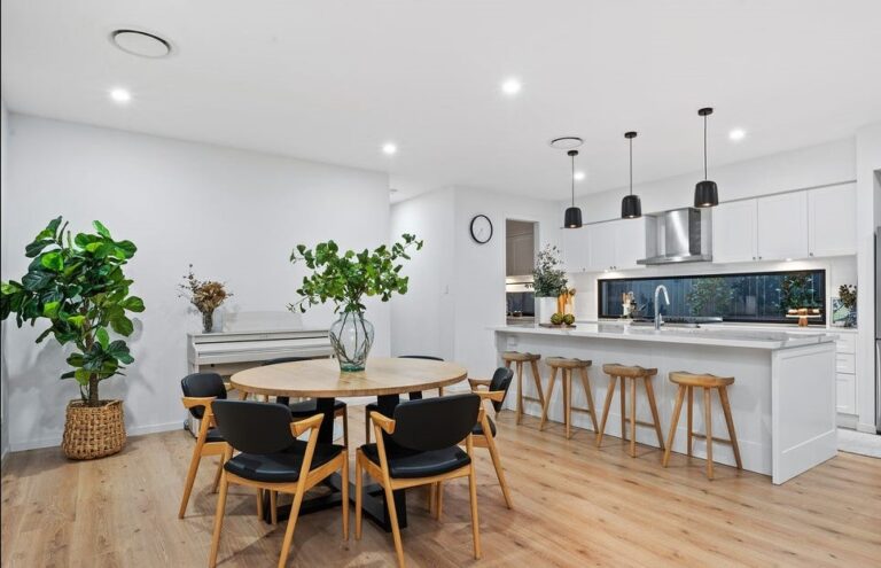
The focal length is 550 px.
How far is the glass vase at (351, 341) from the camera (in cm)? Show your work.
Endpoints: (351, 311), (351, 372)
True size ≈ 35.5 cm
Size in the image = 372 − 311 = 61 px
Depth = focal length × true size ÷ size in the image = 550 × 35.5 ÷ 61 = 320.1 cm
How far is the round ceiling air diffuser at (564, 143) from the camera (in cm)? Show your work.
Endpoints: (548, 143), (583, 143)
True size ≈ 33.6 cm
Size in the image = 583 − 548 = 35 px
Depth = focal length × true size ÷ size in the image = 550 × 33.6 ÷ 35 = 528.0 cm
